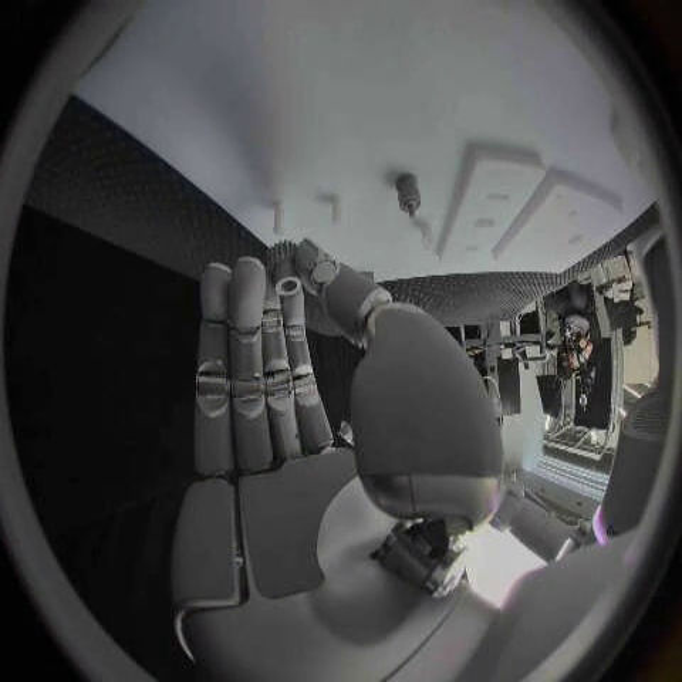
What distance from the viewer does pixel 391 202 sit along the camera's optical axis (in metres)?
0.12

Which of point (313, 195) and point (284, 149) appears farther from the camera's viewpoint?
point (313, 195)

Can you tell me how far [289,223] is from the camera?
0.471 feet

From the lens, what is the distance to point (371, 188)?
110mm

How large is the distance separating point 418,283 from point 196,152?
283 millimetres

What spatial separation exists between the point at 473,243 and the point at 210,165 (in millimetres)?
215

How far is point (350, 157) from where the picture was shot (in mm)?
90

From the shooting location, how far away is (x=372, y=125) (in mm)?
71

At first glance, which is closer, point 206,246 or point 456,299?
point 206,246

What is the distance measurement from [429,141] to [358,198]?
0.187ft

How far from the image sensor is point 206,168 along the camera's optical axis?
3.28 inches

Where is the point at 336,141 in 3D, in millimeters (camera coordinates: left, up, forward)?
(0, 84, 81)

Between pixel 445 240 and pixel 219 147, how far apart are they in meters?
0.18

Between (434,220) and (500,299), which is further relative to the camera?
(500,299)

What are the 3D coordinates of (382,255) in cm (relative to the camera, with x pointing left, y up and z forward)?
(-5.0, 7.3, 19.4)

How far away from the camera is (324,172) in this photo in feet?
0.33

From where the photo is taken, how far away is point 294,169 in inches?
3.80

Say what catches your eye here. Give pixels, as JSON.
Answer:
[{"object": "board", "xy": [355, 100]}]
